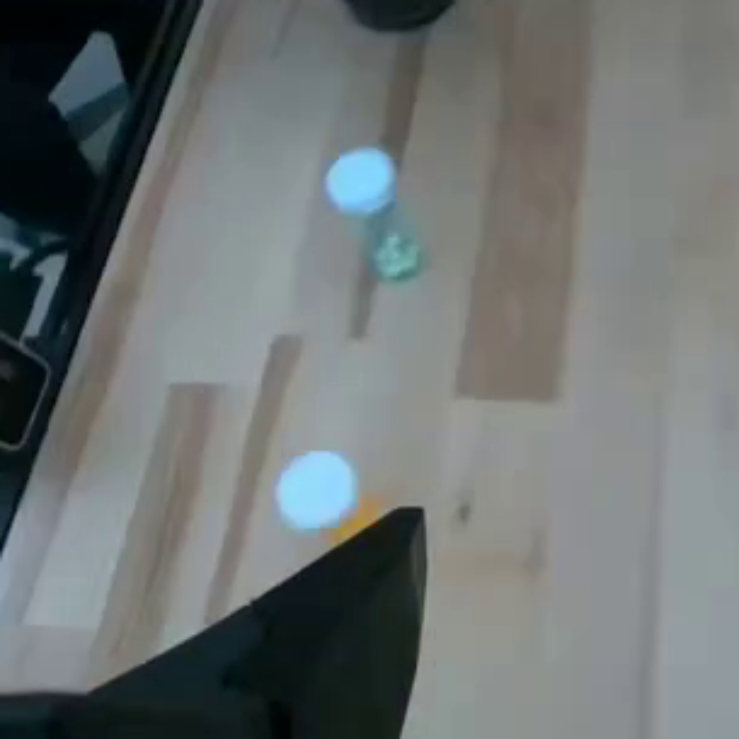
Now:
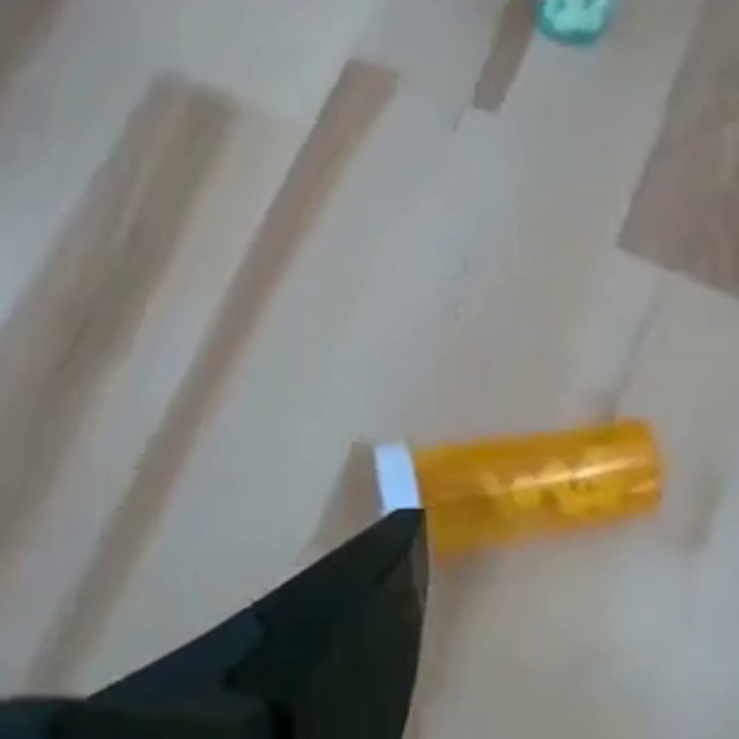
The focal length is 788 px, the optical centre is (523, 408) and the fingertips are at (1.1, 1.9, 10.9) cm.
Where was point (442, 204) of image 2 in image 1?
[342, 405]
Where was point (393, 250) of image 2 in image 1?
[320, 442]
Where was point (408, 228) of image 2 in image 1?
[326, 427]
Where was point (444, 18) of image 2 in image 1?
[323, 289]
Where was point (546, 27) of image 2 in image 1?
[383, 276]
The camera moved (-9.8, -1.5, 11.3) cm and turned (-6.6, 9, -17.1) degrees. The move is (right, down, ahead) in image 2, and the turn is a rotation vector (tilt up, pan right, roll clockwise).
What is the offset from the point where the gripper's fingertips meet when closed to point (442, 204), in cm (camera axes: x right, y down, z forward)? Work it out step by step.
Match in image 1: (342, 405)
Lens distortion: small
With the camera's turn undone = (342, 405) rotated by (6.6, -9, 17.1) degrees = (228, 237)
Disparity in x = 228 − 442 = -214 px
Pixels from centre = 228 − 523 = -295 px
Depth = (focal length × move right − pixels from centre × move ahead) / disparity = (788 × (-9.8) − (-295) × 11.3) / (-214) = (-7722.4 − (-3333.5)) / (-214) = -4388.9 / (-214) = 20.5 cm
Right of the camera = (x − centre x) × depth / focal length = (442 − 523) × 20.5 / 788 = -2.1 cm
Down from the camera = (y − centre y) × depth / focal length = (204 − 408) × 20.5 / 788 = -5.3 cm
From the fingertips = (right, down, depth) − fingertips = (-2.1, -5.3, 20.5) − (1.1, 1.9, 10.9) = (-3.2, -7.2, 9.6) cm
Would the fingertips close on that exact spot? no
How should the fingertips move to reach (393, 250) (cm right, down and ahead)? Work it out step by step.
Match in image 1: (320, 442)
Lens distortion: small
With the camera's turn undone = (320, 442) rotated by (6.6, -9, 17.1) degrees = (194, 267)
Disparity in x = 194 − 393 = -199 px
Pixels from centre = 194 − 523 = -329 px
Depth = (focal length × move right − pixels from centre × move ahead) / disparity = (788 × (-9.8) − (-329) × 11.3) / (-199) = (-7722.4 − (-3717.7)) / (-199) = -4004.7 / (-199) = 20.1 cm
Right of the camera = (x − centre x) × depth / focal length = (393 − 523) × 20.1 / 788 = -3.3 cm
Down from the camera = (y − centre y) × depth / focal length = (250 − 408) × 20.1 / 788 = -4.0 cm
From the fingertips = (right, down, depth) − fingertips = (-3.3, -4.0, 20.1) − (1.1, 1.9, 10.9) = (-4.4, -5.9, 9.2) cm
Would the fingertips close on that exact spot? no
